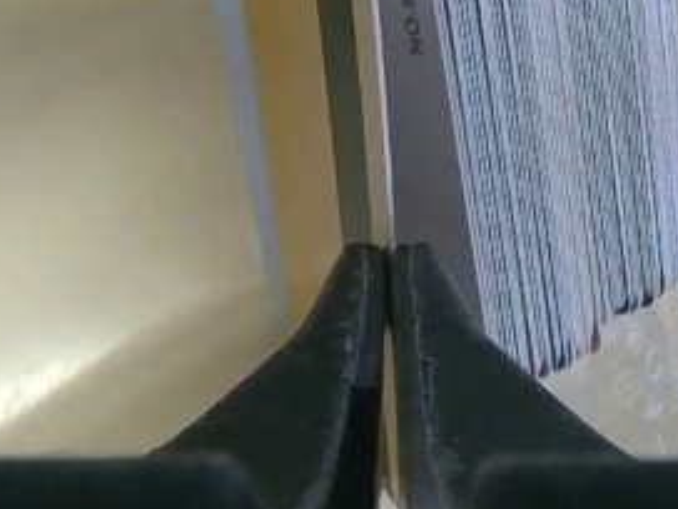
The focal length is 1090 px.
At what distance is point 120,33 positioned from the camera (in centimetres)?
18.5

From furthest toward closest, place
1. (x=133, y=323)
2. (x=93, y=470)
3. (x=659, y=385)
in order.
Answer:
(x=659, y=385) > (x=133, y=323) > (x=93, y=470)

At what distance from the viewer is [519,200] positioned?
164 millimetres

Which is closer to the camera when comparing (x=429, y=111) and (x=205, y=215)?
(x=429, y=111)

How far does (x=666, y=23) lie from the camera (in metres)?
0.171

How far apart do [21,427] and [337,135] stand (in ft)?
0.257

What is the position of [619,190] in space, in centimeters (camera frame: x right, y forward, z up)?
(4.6, 17.3, 1.0)

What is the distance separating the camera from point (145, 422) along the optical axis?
20.7 cm

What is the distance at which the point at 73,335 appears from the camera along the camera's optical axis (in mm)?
195

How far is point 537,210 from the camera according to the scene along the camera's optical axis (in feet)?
0.544

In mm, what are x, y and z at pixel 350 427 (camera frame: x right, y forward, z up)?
(1, 86, -13)

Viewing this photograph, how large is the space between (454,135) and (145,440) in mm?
90

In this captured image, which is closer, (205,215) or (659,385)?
(205,215)

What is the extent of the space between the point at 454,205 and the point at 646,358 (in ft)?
0.443

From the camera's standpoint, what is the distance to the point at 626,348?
27.1 centimetres

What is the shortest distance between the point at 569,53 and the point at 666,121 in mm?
25

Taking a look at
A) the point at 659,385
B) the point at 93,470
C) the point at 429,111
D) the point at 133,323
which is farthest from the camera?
the point at 659,385

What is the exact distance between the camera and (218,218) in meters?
0.204

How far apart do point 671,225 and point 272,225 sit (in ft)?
0.239

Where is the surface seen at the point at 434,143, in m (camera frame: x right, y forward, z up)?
(0.014, 0.157, 0.016)

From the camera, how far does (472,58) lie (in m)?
0.153

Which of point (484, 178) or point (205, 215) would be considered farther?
point (205, 215)
